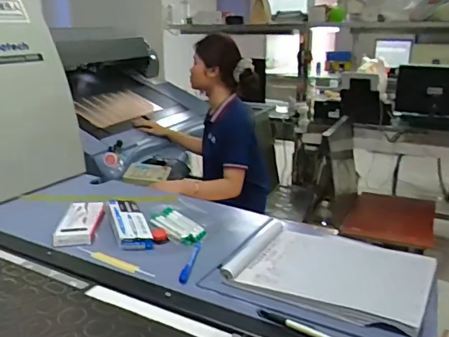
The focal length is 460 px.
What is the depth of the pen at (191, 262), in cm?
82.1
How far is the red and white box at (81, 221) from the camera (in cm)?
96.0
